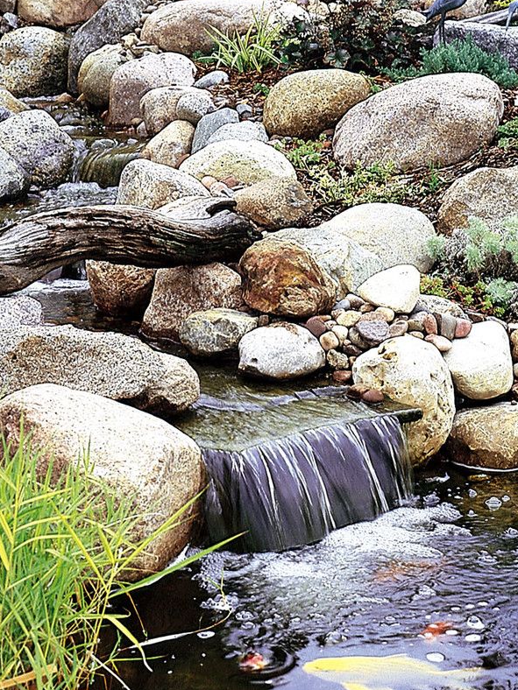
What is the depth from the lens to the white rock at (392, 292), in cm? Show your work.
Edges: (357, 290), (420, 290)
Actual size across the line of sight ≈ 35.4 cm
Size in the image = 420 - 357 = 63 px
Focal length ≈ 1000 px
Distance = focal length * actual size / size in the image = 1000 * 35.4 / 63 = 561.9 cm
